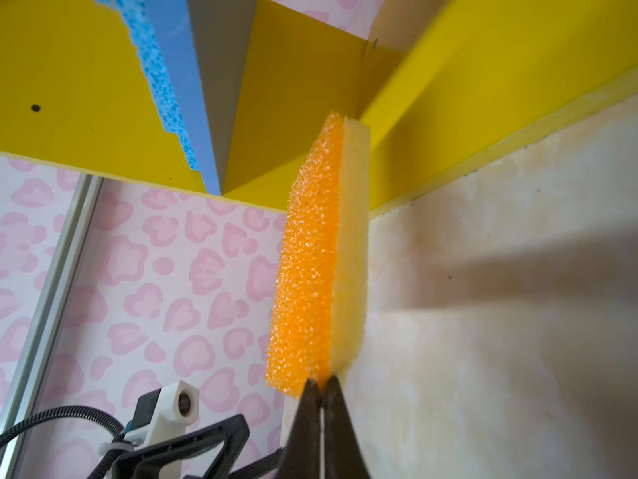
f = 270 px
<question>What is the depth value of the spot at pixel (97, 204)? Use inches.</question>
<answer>19.9 in.</answer>
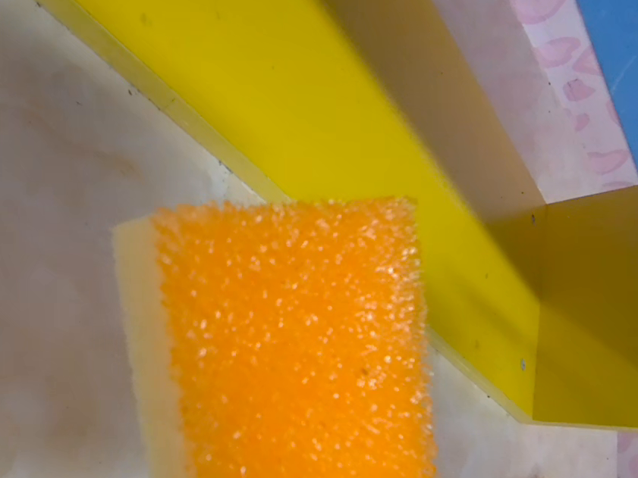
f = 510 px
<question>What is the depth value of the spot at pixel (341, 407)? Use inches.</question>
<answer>4.2 in.</answer>
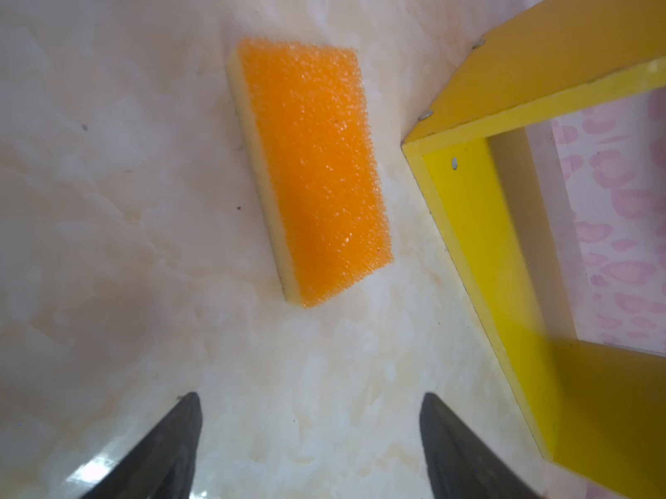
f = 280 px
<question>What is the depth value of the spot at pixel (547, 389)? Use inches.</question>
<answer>16.3 in.</answer>
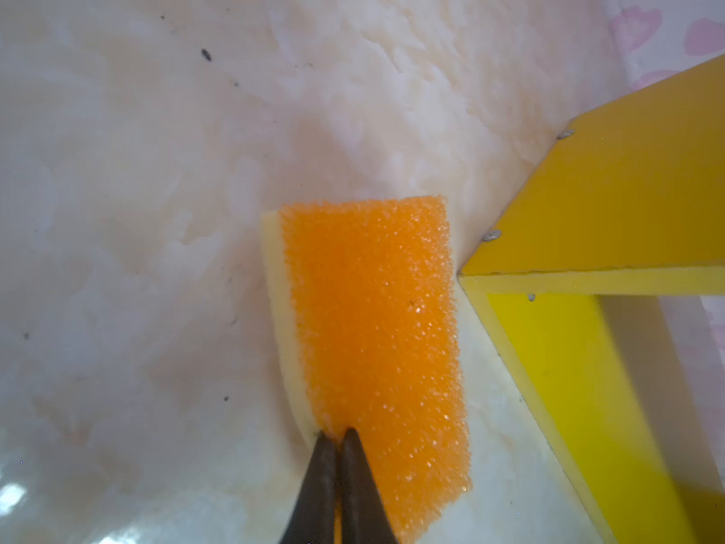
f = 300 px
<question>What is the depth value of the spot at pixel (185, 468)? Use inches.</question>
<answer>4.1 in.</answer>
